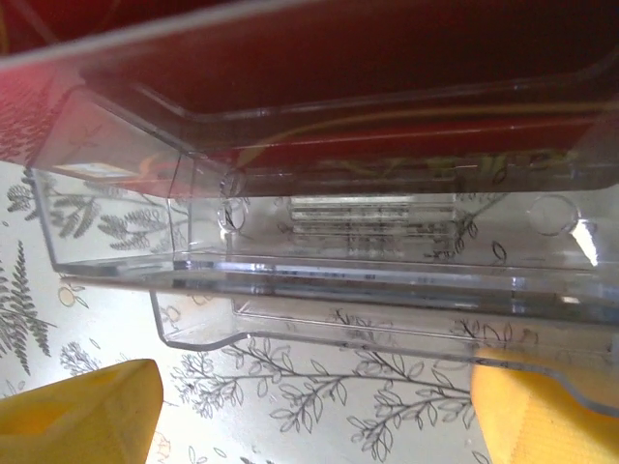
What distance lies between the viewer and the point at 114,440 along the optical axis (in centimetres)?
7.3

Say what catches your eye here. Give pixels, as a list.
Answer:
- clear plastic tray (319,242)

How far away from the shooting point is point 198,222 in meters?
0.117

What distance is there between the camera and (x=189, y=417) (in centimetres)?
13.5

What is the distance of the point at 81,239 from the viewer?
138mm

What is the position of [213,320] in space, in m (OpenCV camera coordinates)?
(-0.032, 0.029, 0.122)

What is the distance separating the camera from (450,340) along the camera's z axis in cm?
9.6

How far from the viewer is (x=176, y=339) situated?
13.0 cm

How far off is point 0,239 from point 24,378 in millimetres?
64

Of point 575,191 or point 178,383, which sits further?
point 178,383

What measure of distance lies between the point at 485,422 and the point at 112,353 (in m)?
0.129

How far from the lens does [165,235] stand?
0.123 m

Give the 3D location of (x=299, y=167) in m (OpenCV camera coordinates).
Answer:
(-0.003, -0.017, 0.101)

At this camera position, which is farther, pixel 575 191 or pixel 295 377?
pixel 295 377

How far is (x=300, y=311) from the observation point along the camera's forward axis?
110 mm

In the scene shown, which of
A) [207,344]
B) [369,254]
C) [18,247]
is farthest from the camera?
[18,247]

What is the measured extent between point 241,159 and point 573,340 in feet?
0.307

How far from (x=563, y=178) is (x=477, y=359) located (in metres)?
0.046
